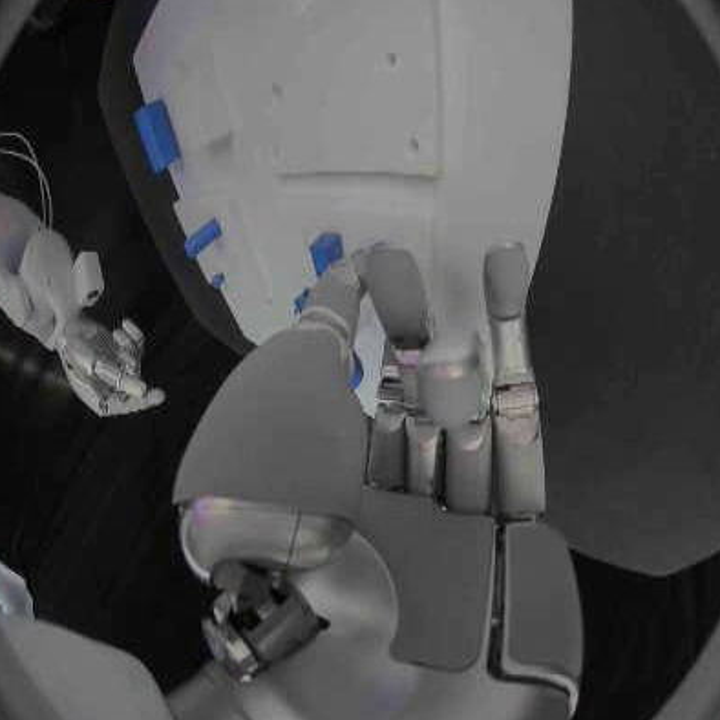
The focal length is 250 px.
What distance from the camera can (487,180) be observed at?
8.7cm

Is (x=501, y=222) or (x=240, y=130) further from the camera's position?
(x=240, y=130)

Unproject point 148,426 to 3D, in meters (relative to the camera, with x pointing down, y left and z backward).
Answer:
(0.266, 1.007, -0.914)

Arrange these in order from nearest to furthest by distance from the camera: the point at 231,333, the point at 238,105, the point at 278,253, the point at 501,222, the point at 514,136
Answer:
the point at 514,136
the point at 501,222
the point at 238,105
the point at 278,253
the point at 231,333

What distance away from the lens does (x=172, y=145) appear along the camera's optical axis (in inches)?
6.79

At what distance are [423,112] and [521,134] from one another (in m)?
0.040

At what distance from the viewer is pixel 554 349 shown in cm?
12.3

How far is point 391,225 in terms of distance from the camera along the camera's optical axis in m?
0.119

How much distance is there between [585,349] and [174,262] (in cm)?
69.8

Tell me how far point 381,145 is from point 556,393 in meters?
0.167

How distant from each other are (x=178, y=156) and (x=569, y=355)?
36.7 cm

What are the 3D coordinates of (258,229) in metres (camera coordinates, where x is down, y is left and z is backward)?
(-0.091, 0.090, -0.194)

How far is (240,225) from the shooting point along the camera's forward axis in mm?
199

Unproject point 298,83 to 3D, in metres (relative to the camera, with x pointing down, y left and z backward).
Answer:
(-0.110, 0.031, -0.090)

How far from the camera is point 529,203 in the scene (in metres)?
0.083

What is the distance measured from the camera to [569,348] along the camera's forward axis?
115 millimetres

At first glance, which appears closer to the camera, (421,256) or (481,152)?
(481,152)

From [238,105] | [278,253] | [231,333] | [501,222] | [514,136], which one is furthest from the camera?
[231,333]

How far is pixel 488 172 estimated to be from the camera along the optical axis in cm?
8.5

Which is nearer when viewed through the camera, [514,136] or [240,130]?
[514,136]

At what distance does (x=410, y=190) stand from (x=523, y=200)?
0.177ft

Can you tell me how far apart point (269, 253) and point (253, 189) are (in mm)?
51

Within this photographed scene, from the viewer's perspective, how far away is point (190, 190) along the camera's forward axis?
0.220 m
